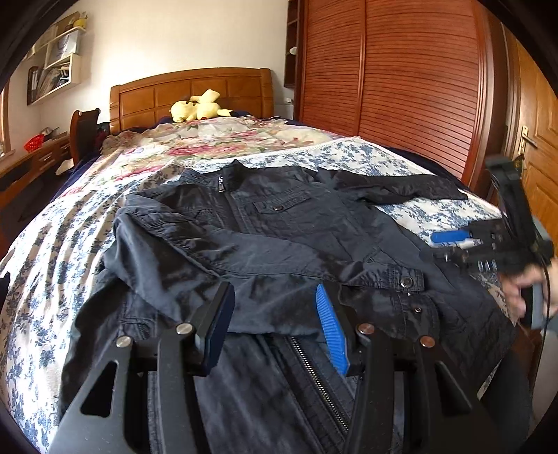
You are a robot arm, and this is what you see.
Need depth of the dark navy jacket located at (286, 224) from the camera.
Approx. 35.7 centimetres.
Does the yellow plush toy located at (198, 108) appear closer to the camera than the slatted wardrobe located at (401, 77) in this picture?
No.
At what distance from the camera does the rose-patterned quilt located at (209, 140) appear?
Approx. 105.6 centimetres.
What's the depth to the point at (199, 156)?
Approx. 73.5 centimetres.
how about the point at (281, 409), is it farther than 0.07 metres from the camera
Yes.
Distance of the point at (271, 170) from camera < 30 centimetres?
No.
